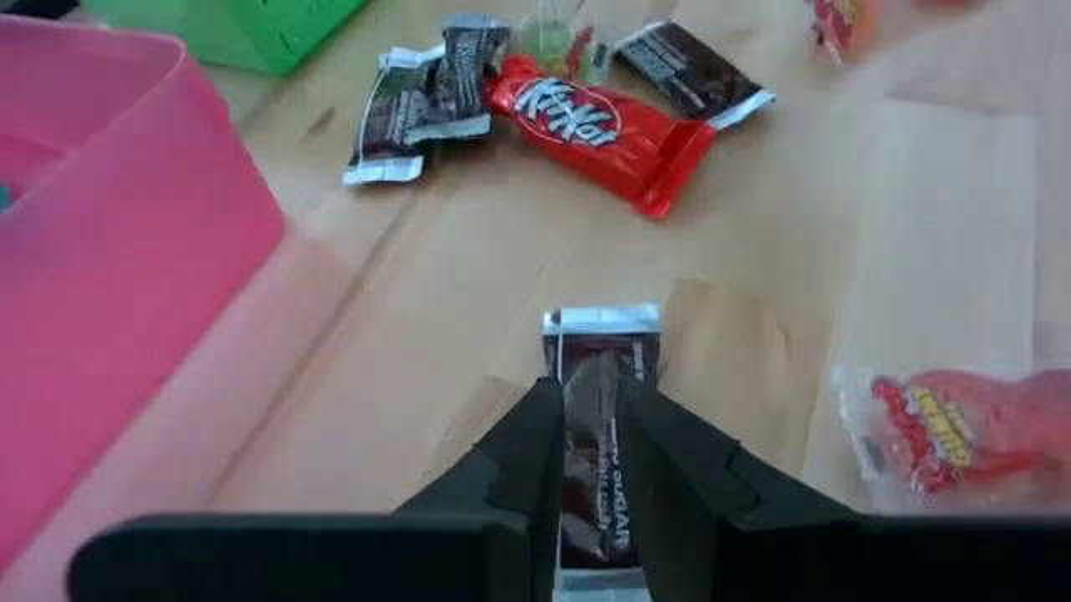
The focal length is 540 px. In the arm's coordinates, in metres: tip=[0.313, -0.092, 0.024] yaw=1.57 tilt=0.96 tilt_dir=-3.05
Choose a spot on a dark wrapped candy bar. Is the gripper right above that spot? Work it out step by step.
Dark wrapped candy bar: pixel (598, 341)
Spot straight below the gripper: (595, 441)
Offset right in the picture ~ 0.002 m
Offset up in the picture ~ 0.026 m
Picture right, in the arm's axes = (cos(yaw), sin(yaw)) = (cos(1.57), sin(1.57)) = (0.001, 1.000)
Picture up, in the arm's axes = (-sin(yaw), cos(yaw)) = (-1.000, 0.001)
Move = offset right * picture right + offset up * picture up = 0.002 * (0.001, 1.000) + 0.026 * (-1.000, 0.001) = (-0.026, 0.002) m
Target = tip + move = (0.313, -0.092) + (-0.026, 0.002) = (0.287, -0.090) m
Length of the move = sqrt((-0.026)**2 + 0.002**2) = 0.026 m
Lined up (within 0.02 m)? 0.026 >= 0.02, so no
